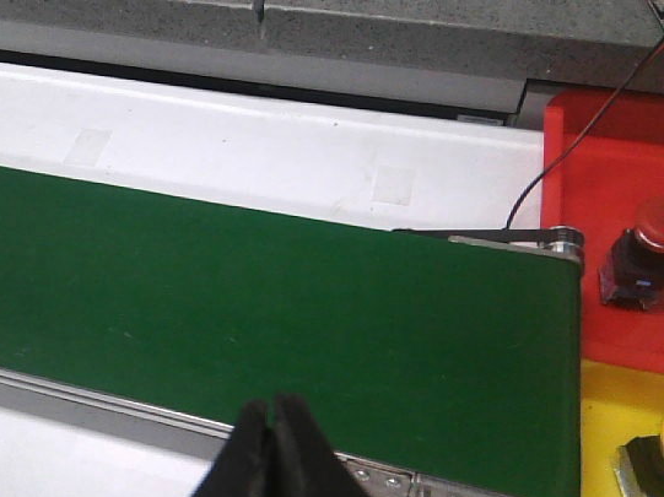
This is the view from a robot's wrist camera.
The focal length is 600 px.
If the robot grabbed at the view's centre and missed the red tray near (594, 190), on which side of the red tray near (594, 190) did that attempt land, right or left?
left
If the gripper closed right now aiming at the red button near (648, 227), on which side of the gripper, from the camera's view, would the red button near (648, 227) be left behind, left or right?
right
